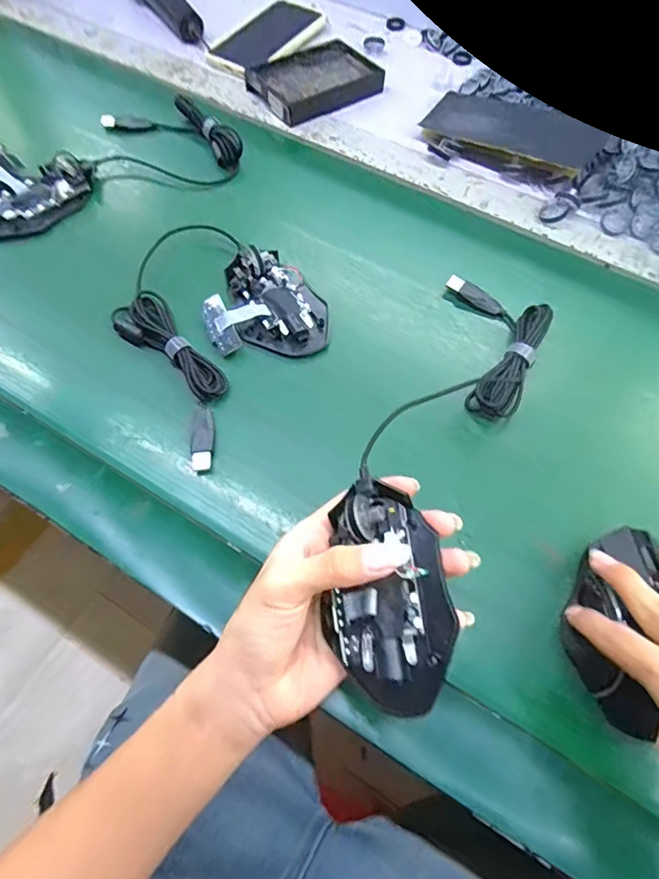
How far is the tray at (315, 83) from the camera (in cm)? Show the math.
Edges: (263, 102), (374, 63)
Real size: about 13.5 cm
Size in the image = sqrt((374 - 263)^2 + (102 - 63)^2) = 118 px
Focal length: about 490 px
Depth = focal length * real size / size in the image = 490 * 13.5 / 118 = 56.1 cm
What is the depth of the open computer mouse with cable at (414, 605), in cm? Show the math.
Edges: (500, 307), (381, 708)
Real size: about 28.0 cm
Size in the image = sqrt((500 - 381)^2 + (708 - 307)^2) = 418 px
Depth = focal length * real size / size in the image = 490 * 28.0 / 418 = 32.8 cm
